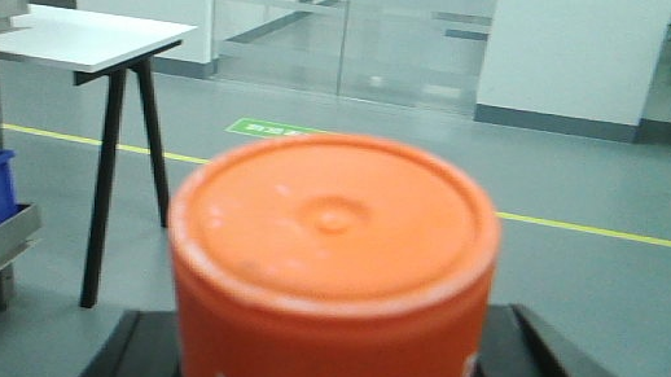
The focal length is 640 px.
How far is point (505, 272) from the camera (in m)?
2.22
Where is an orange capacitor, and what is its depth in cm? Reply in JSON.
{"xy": [337, 325], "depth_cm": 7.0}
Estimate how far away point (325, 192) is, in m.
0.09
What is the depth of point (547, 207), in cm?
278.4
